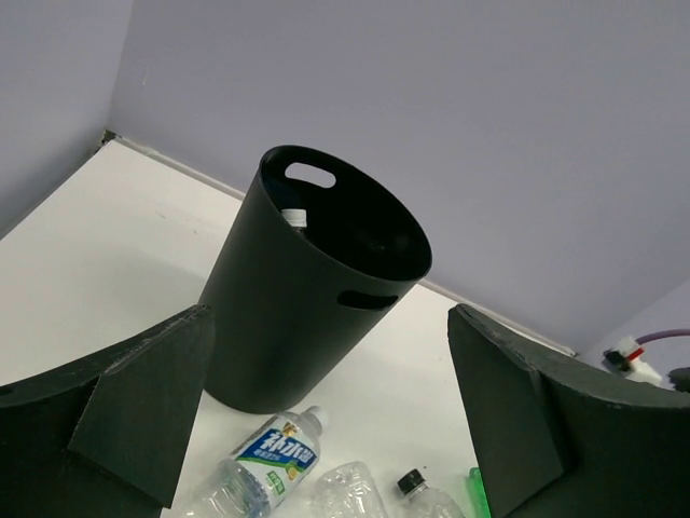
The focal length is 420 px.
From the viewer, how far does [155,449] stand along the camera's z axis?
0.105 m

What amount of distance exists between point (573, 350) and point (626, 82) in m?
0.662

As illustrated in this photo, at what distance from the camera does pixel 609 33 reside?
63.5 centimetres

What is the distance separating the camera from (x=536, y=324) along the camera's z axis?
1.020m

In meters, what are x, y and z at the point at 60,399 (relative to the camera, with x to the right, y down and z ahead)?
(-0.049, 0.023, 0.071)

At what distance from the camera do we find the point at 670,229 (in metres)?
0.851

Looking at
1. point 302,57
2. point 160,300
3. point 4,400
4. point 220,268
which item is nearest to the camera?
point 4,400

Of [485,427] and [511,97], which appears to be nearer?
[485,427]

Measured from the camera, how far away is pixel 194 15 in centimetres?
61.9

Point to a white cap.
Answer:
(294, 218)

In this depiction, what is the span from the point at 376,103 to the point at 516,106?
23.4cm

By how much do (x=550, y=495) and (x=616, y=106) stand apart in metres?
0.807

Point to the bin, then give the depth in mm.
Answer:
[280, 291], 365 mm

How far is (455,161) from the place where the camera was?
761mm

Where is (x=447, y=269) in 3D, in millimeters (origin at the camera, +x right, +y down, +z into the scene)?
(216, 9, 914)

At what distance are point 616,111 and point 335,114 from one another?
1.554ft

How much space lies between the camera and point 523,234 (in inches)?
33.79

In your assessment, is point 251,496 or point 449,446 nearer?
point 251,496

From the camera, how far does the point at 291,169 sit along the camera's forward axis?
0.485 meters
